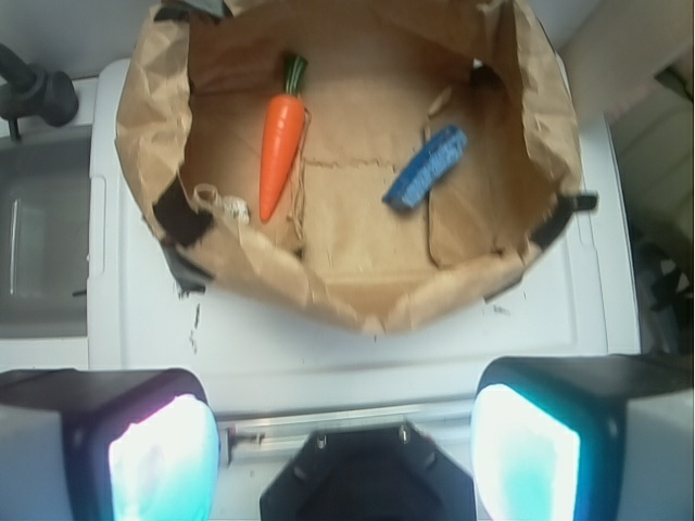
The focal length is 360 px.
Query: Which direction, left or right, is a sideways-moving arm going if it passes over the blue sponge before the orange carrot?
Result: left
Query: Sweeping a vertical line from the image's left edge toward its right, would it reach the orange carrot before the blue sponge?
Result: yes
